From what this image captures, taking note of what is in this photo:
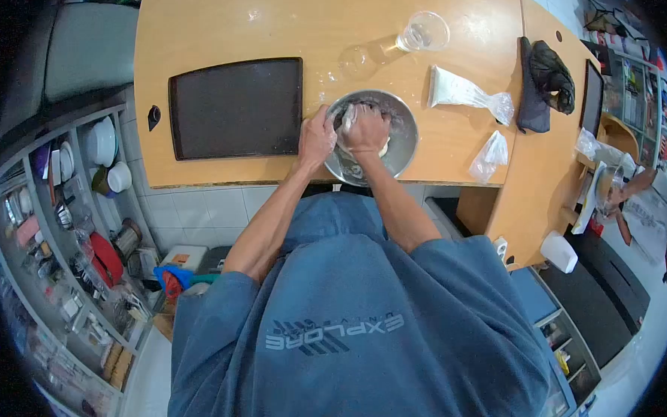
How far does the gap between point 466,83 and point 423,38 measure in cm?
15.6

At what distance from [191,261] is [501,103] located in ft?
6.083

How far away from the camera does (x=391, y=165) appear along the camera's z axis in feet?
1.827

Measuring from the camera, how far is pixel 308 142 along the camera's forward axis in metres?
0.436

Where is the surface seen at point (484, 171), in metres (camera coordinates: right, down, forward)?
(0.453, -0.112, 0.577)

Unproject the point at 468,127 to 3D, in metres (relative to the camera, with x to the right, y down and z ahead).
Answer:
(0.376, -0.227, 0.537)

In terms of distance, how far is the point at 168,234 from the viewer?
1415 mm

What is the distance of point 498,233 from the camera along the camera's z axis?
737 millimetres

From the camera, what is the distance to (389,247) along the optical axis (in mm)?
351

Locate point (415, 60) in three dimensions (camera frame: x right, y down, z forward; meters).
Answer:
(0.200, -0.366, 0.456)

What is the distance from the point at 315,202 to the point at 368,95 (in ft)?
0.900

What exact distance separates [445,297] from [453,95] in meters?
0.464

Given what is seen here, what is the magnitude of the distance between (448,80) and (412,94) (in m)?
0.102

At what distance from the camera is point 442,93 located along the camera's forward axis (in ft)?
1.496

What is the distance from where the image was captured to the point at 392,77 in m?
0.475

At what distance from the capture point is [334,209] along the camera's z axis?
1.677ft

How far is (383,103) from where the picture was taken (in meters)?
0.487

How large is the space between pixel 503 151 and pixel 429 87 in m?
0.303
